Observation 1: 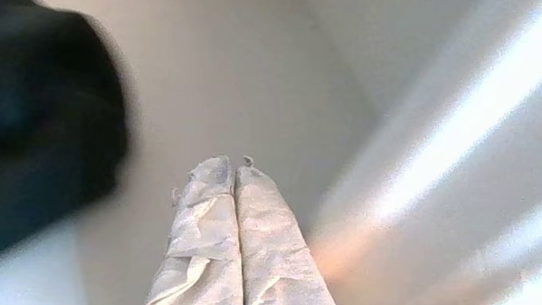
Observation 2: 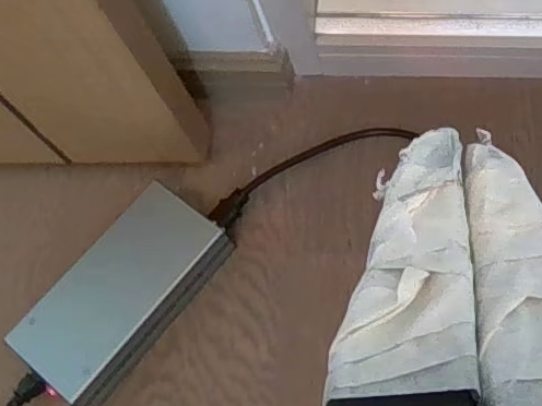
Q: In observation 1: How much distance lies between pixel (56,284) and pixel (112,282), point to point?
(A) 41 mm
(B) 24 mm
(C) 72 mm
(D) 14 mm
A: A
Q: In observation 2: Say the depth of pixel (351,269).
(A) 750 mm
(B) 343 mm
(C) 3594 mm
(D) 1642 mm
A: A
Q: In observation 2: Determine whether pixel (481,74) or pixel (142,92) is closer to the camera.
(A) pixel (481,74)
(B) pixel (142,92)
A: B
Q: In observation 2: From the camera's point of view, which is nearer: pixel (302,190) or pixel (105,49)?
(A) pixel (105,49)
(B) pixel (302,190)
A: A
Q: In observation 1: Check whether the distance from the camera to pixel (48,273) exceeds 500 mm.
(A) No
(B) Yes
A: A
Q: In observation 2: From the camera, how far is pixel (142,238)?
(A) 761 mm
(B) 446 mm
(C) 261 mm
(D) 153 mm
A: A
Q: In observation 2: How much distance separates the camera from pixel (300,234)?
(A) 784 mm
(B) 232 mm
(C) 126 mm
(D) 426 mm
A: A
